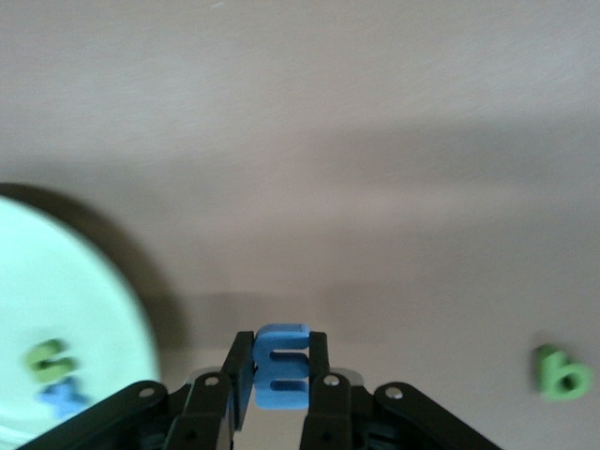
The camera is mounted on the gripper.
camera distance: point [86, 259] less than point [458, 354]? True or false?
Answer:
true
How far back from the lens is point [41, 277]? Tell me briefly.
Answer:
It's roughly 21.4 cm from the lens.
depth from camera for point [207, 280]
Tell me briefly.
Answer:
21.1 cm.
Camera-to-point [172, 202] range? Tell me briefly.
Answer:
It's about 20.0 cm away.
Estimate the camera's range to point [475, 171]. Tell me briefly.
Answer:
I'd estimate 18.6 cm.
How far off is point [207, 280] from point [475, 171]? Tell me briefly.
Answer:
It's about 15.8 cm.
